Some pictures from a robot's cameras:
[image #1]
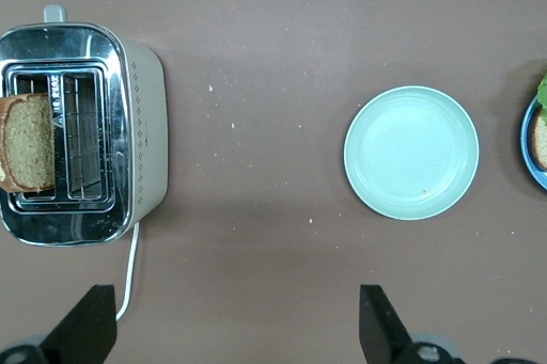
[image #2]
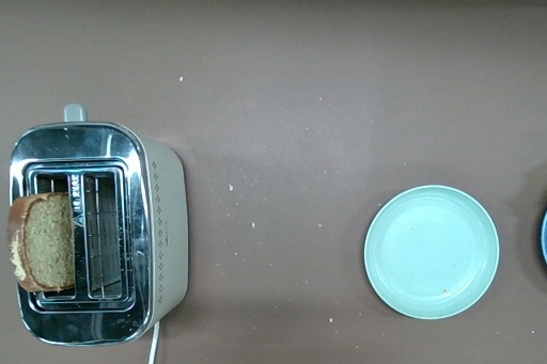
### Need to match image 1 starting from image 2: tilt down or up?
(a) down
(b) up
(a)

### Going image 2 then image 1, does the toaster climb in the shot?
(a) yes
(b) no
(a)

